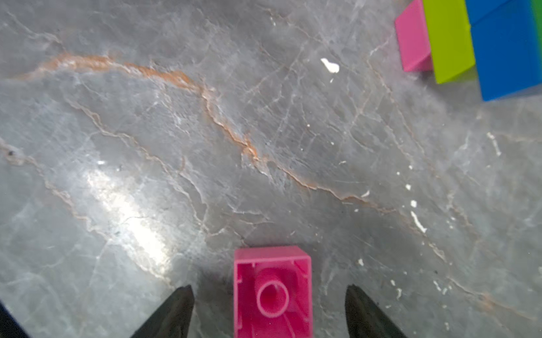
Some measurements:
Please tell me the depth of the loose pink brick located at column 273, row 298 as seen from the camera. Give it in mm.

It's 93 mm away.

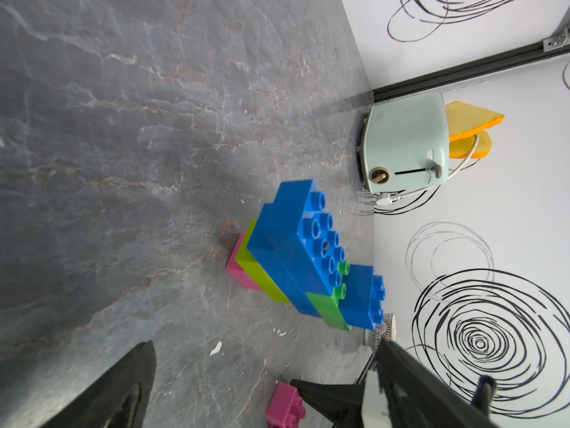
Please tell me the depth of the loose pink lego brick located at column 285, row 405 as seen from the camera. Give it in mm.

It's 222 mm away.

